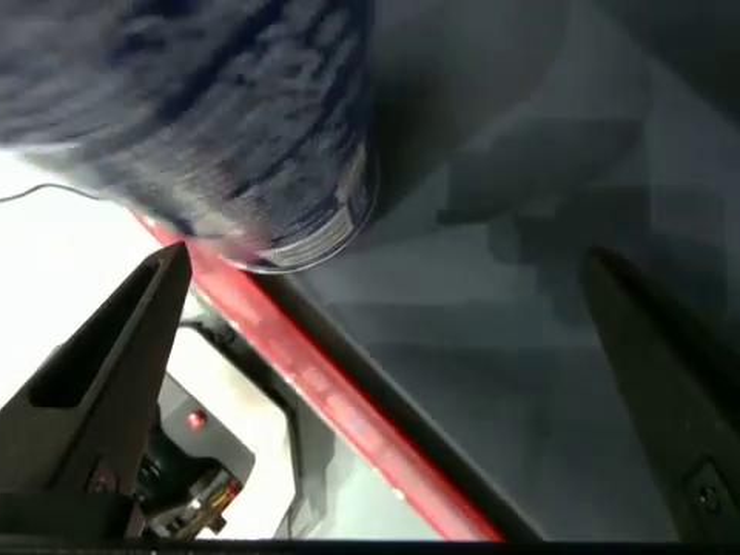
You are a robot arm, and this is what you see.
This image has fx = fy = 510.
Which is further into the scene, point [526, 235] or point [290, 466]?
point [290, 466]
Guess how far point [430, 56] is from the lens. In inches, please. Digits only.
7.2
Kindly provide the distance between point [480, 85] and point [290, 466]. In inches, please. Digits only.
32.5
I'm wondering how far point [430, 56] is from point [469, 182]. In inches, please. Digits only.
1.9
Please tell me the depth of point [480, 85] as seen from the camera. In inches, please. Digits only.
7.1
